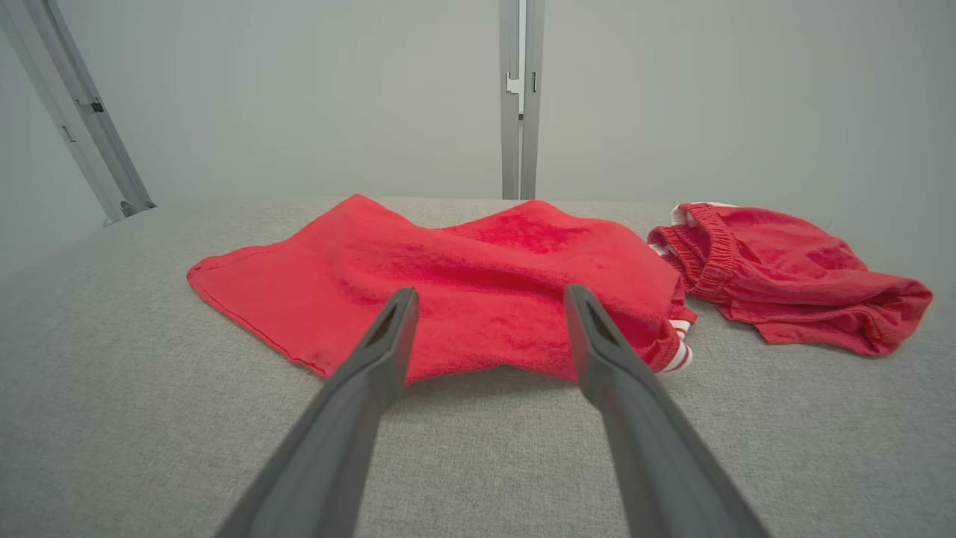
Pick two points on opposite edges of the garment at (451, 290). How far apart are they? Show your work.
Actual span ≈ 42.8 cm
Edges: (189, 282), (683, 298)
Span in the image = sqrt((683 - 189)^2 + (298 - 282)^2) = 494 px
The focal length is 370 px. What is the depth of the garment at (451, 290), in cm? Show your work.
Distance from the camera = focal length * actual span / span in the image = 370 * 42.8 / 494 = 32.1 cm
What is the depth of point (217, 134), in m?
0.850
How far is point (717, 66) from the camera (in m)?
0.641
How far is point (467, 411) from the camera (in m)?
0.231
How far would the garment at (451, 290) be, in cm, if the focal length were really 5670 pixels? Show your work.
Distance from the camera = focal length * actual span / span in the image = 5670 * 42.8 / 494 = 491.2 cm
